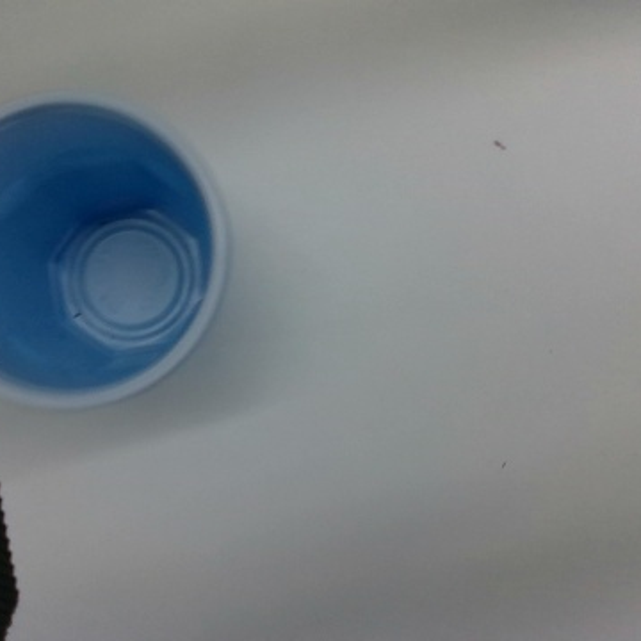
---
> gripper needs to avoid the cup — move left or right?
Right
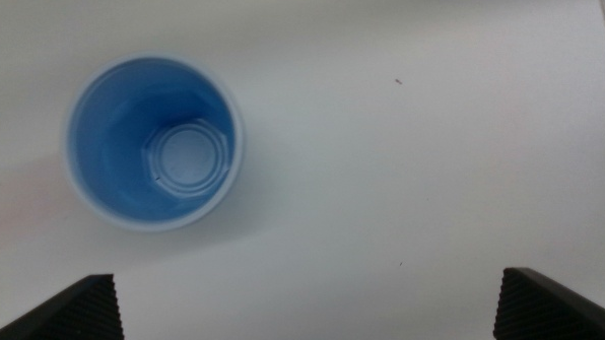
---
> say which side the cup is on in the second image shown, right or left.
Left
